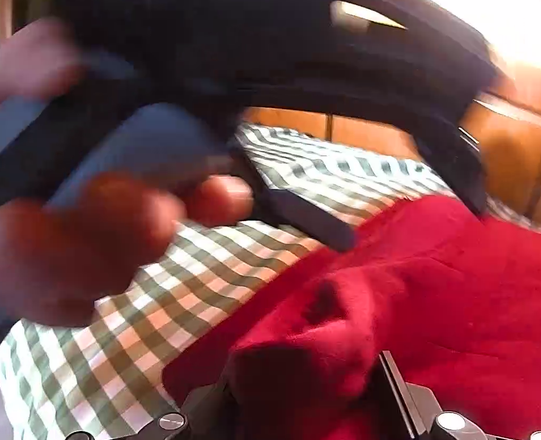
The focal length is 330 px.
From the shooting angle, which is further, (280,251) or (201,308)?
(280,251)

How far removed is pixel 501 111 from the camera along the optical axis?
372 mm

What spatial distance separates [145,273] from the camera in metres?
0.278

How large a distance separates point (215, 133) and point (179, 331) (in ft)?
0.572

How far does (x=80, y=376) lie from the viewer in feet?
0.600

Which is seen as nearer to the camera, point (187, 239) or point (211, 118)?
point (211, 118)

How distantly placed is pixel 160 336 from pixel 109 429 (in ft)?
0.250

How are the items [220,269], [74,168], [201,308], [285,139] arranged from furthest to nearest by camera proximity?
[285,139]
[220,269]
[201,308]
[74,168]

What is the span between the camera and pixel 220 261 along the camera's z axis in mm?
288

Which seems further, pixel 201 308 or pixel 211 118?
pixel 201 308

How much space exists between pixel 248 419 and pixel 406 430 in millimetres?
52

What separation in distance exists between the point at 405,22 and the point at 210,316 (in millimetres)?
215

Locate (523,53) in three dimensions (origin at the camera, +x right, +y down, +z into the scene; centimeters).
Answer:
(32.7, -25.5, 31.3)

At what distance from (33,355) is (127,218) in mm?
230

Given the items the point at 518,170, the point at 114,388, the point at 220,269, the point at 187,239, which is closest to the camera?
the point at 114,388

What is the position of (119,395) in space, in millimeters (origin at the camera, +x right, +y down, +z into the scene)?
(-99, 104, 170)

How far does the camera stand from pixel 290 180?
1.290ft

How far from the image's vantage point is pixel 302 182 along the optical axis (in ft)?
1.280

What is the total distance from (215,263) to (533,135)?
1.470 ft

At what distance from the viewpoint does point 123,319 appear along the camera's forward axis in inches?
9.01

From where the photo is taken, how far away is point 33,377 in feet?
0.596

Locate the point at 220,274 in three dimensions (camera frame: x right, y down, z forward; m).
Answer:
(-0.042, 0.045, 0.271)

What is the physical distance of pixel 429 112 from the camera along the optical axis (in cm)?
8.1
